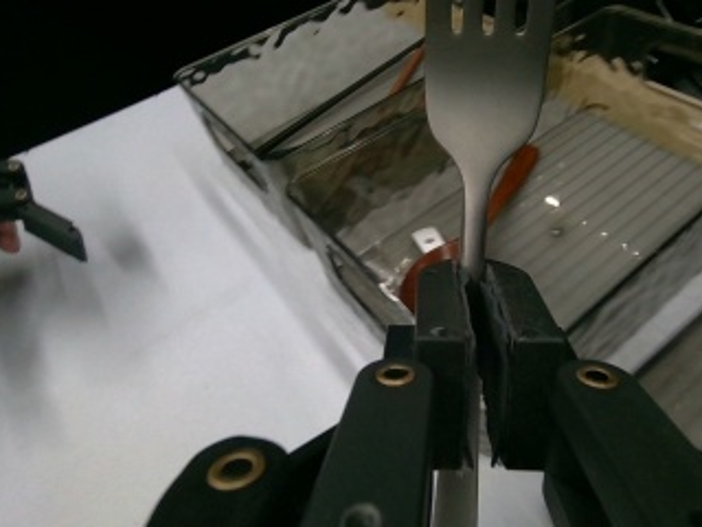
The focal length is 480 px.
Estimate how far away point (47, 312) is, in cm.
31.7
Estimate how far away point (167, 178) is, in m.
0.392
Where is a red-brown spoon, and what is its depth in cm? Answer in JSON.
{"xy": [523, 165], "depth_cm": 33.1}
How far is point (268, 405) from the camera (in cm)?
25.1
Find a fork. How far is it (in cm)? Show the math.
Position in the image: (483, 64)
Opposite edges: (475, 280), (489, 32)
Apparent size = √((489 - 475)² + (280 - 32)²) = 248 px
True size ≈ 4.7 cm
Distance from the camera = focal length · true size / apparent size = 480 · 4.7 / 248 = 9.1 cm
